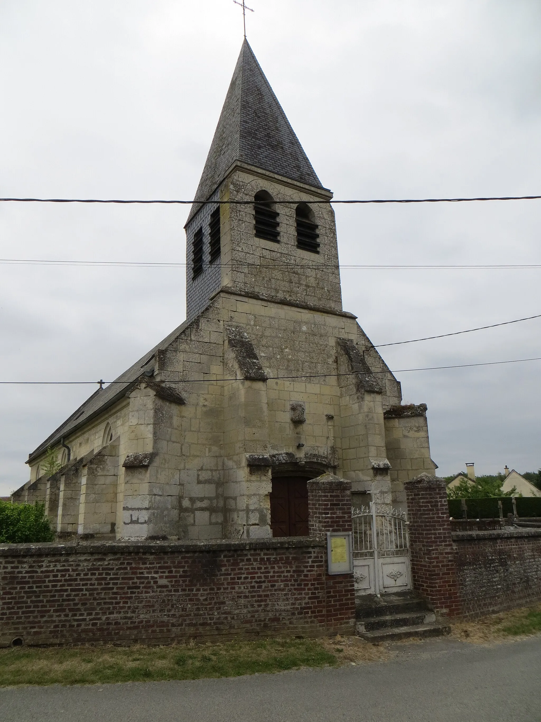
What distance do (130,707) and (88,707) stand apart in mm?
403

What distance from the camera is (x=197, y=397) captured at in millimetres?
11719

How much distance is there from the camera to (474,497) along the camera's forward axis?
96.5 feet

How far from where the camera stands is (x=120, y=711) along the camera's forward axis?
498 centimetres

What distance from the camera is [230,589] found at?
702cm

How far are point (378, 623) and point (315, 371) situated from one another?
22.1ft

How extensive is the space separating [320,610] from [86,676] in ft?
10.4

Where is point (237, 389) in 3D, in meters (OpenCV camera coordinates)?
(-0.72, 0.62, 11.49)

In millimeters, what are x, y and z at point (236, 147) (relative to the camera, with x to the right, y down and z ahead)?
(-977, -6184, 15258)

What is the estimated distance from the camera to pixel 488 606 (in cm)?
892

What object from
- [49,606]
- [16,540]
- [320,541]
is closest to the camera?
[49,606]

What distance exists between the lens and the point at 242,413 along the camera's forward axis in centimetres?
1105

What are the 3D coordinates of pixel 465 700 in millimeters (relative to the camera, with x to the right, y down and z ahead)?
(2003, 3492, 5414)

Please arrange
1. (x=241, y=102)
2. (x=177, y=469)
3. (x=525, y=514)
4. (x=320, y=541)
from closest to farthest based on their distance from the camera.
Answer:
1. (x=320, y=541)
2. (x=177, y=469)
3. (x=241, y=102)
4. (x=525, y=514)

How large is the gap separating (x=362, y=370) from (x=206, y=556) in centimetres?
744

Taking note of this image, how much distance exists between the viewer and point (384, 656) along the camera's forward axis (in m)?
6.92

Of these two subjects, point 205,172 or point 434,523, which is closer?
point 434,523

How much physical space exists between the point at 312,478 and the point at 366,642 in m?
5.76

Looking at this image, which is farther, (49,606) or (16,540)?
(16,540)

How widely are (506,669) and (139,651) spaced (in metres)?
4.49

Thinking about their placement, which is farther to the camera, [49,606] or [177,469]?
[177,469]

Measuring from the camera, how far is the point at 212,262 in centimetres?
1470

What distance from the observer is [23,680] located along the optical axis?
5.60 m
